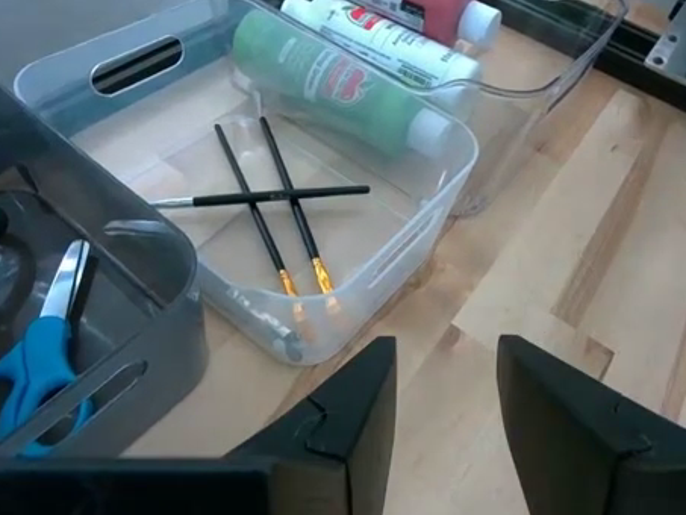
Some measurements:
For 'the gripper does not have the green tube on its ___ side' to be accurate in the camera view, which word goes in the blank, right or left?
Right
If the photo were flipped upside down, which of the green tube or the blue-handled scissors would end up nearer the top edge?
The blue-handled scissors
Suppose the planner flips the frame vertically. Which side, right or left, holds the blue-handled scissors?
Left
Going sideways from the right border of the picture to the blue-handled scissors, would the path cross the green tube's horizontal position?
Yes
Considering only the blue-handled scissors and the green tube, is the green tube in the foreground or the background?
The background
